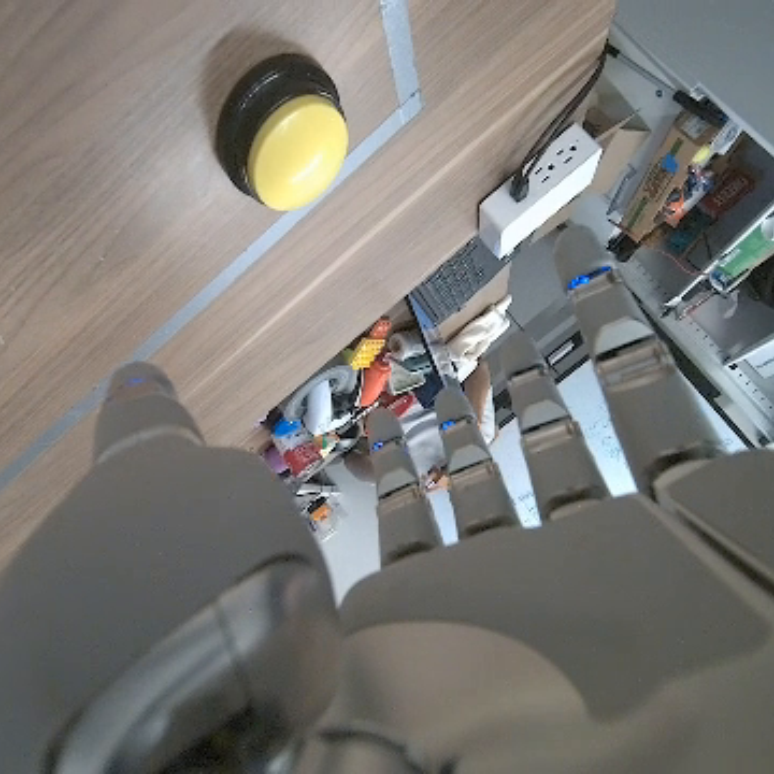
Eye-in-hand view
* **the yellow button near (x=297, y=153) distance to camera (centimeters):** 29.7
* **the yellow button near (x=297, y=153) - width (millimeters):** 67
